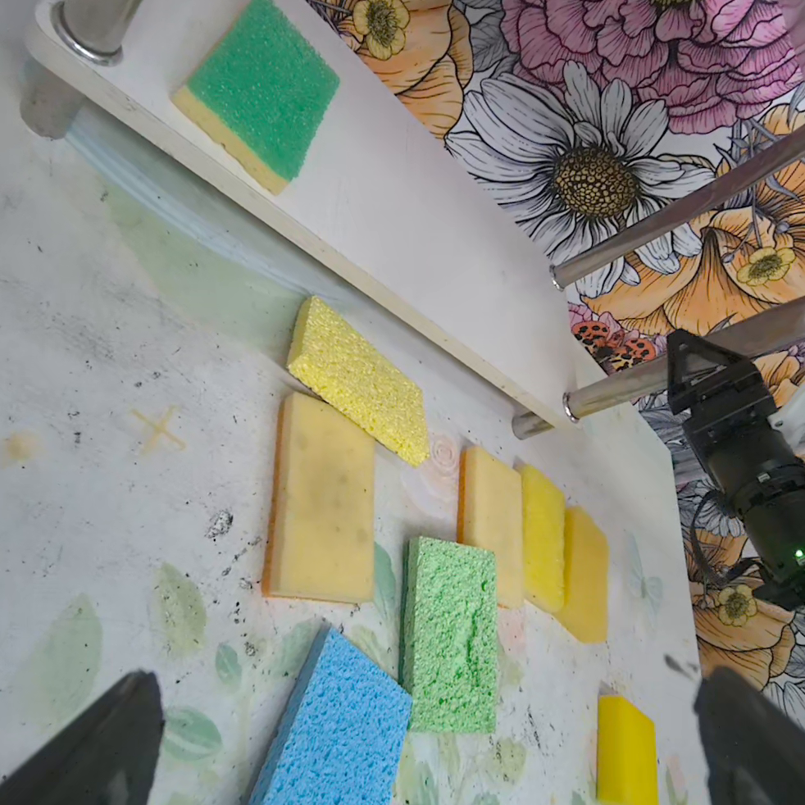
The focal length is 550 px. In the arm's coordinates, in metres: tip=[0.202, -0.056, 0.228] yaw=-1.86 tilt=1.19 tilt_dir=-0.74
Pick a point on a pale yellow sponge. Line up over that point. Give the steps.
Pale yellow sponge: pixel (334, 358)
Where the gripper would land: (19, 725)
Offset right in the image ≈ 0.112 m
Offset up in the image ≈ 0.202 m
Image right, in the arm's axes = (cos(yaw), sin(yaw)) = (cos(-1.86), sin(-1.86)) = (-0.285, -0.958)
Image up, in the arm's axes = (-sin(yaw), cos(yaw)) = (0.958, -0.285)
Move = offset right × image right + offset up × image up = 0.112 × (-0.285, -0.958) + 0.202 × (0.958, -0.285) = (0.162, -0.165) m
Target = tip + move = (0.202, -0.056) + (0.162, -0.165) = (0.364, -0.221) m
Length of the move = √(0.162² + (-0.165)²) = 0.231 m
Lined up already (within 0.02 m)? 0.231 ≥ 0.02, so no
